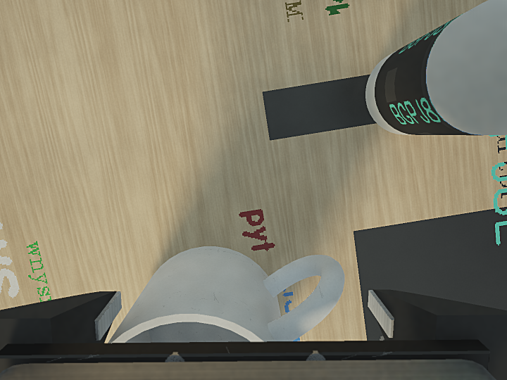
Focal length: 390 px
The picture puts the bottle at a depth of 0.123 metres.
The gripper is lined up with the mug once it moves 0.007 metres left and 0.001 metres down.
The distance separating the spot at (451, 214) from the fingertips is 0.133 metres.
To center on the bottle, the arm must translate right.
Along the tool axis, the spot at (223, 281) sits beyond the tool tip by 0.019 metres.
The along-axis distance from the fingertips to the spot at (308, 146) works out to 0.068 metres.
